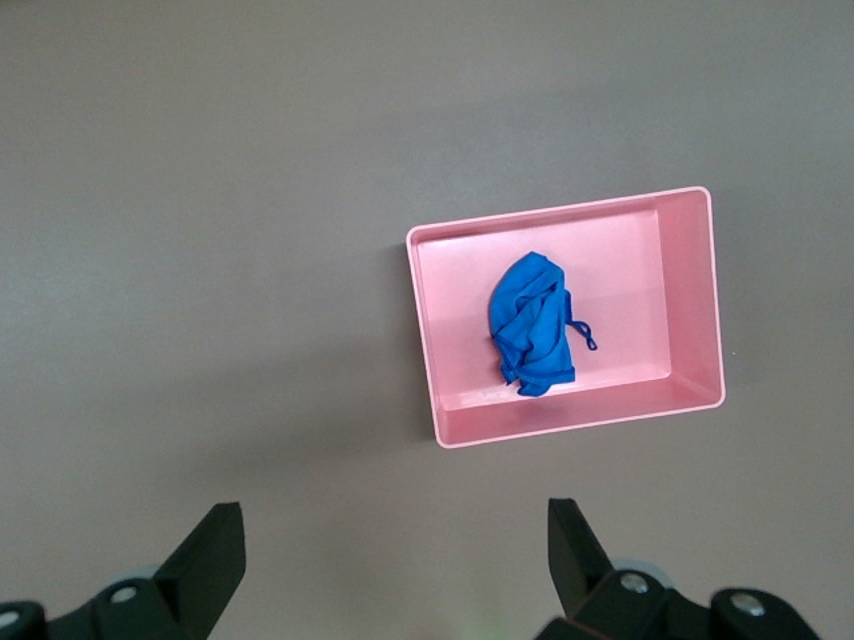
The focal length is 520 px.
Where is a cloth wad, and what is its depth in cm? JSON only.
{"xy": [534, 324], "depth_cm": 59.8}
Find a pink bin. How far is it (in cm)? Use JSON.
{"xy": [694, 300], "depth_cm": 58.6}
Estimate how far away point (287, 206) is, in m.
0.611
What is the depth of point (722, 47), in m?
0.595
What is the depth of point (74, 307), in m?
0.623
